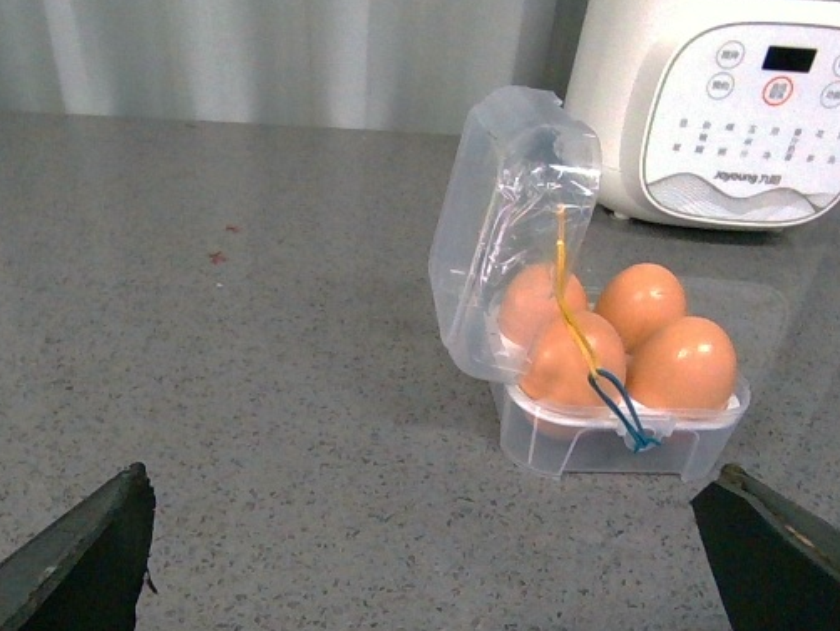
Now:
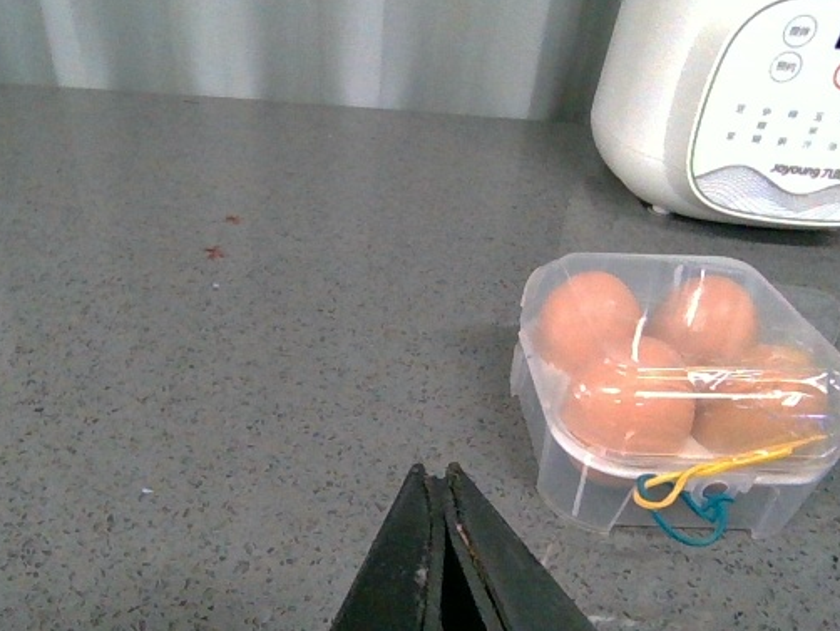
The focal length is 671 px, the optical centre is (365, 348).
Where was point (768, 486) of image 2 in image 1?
[688, 431]
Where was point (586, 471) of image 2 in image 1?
[537, 422]
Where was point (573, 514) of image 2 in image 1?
[528, 462]
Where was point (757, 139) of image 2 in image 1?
[699, 150]
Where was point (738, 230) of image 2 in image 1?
[690, 232]
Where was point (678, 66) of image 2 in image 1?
[629, 86]
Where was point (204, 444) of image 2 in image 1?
[214, 413]
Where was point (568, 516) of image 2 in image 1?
[525, 465]
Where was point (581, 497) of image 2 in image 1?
[534, 446]
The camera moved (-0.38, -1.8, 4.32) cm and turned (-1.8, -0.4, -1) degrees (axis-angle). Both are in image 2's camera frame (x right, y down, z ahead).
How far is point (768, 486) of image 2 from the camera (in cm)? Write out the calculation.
Same point in image 1: (688, 431)
Lens distortion: small
Corrected for the turn = (688, 431) rotated by (1.8, 0.4, 1) degrees = (691, 416)
Disparity in x = 691 - 768 = -77 px
Pixels from centre = 691 - 365 = 326 px
Depth = (focal length * move right - pixels from centre * move ahead) / disparity = (671 * (-0.38) - 326 * 4.32) / (-77) = (-254.98 - 1408.32) / (-77) = -1663.3 / (-77) = 21.6 cm
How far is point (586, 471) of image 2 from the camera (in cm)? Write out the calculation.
Same point in image 1: (537, 422)
Lens distortion: small
Corrected for the turn = (537, 422) rotated by (1.8, 0.4, 1) degrees = (540, 404)
Disparity in y = 404 - 471 = -67 px
Pixels from centre = 404 - 348 = 56 px
Depth = (focal length * move down - pixels from centre * move ahead) / disparity = (671 * (-1.8) - 56 * 4.32) / (-67) = (-1207.8 - 241.92) / (-67) = -1449.72 / (-67) = 21.6 cm
